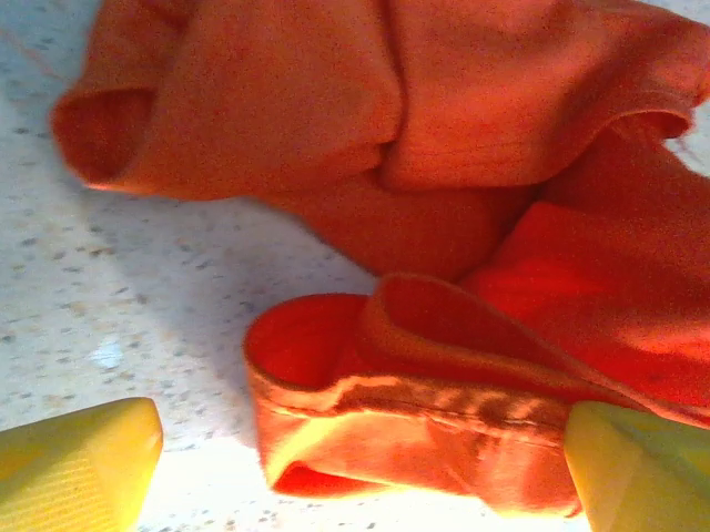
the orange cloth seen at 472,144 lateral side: right
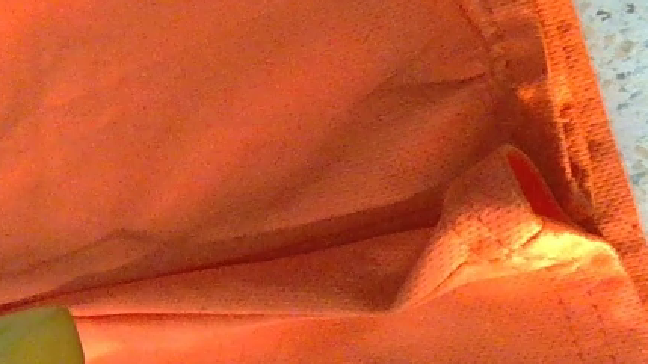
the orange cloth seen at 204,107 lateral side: left
